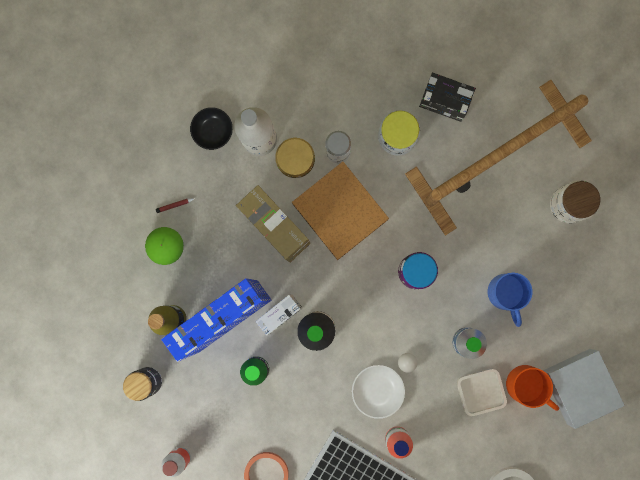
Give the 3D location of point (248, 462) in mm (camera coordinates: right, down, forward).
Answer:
(-152, 474, 2374)

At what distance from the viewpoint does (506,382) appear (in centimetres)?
239.2

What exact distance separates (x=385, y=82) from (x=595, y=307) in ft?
2.185

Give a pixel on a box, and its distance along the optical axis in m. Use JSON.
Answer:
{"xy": [216, 319], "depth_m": 2.088}

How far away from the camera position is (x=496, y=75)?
2.429m

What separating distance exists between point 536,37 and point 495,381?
2.470 ft

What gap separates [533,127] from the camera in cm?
224.0

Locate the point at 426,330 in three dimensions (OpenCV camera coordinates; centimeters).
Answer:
(23.0, 19.5, 240.5)

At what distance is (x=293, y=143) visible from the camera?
7.854 feet

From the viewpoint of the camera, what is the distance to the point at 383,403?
239.5 cm

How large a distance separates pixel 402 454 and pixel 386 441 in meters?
0.093

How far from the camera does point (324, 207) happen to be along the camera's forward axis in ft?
7.744

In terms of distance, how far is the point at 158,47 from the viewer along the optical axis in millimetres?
2444

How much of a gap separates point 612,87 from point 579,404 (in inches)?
27.14

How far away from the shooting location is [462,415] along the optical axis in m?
2.395
